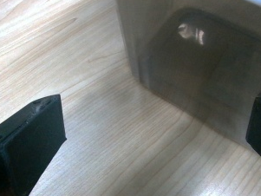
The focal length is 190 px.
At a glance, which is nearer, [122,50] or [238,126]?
[238,126]

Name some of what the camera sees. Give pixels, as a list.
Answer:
- translucent wall (214,79)

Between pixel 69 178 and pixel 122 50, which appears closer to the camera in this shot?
pixel 69 178

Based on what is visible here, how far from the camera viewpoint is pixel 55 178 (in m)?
0.14

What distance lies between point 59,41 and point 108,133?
0.11m

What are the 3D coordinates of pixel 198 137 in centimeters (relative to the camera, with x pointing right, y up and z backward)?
(5.6, -3.2, -15.1)

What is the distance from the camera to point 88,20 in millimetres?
210

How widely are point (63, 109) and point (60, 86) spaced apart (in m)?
0.02

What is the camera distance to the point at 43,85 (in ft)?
0.57

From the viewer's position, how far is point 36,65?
0.606 feet

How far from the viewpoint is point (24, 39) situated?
0.20m

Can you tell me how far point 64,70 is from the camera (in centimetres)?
18.2

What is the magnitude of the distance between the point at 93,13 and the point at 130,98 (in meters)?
0.12

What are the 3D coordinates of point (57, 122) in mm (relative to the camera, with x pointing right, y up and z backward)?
(-32, -11, -83)

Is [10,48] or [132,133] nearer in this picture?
[132,133]

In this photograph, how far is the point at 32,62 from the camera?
18.7 cm

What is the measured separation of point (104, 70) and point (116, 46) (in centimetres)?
3.1

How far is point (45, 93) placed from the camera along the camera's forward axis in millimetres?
171
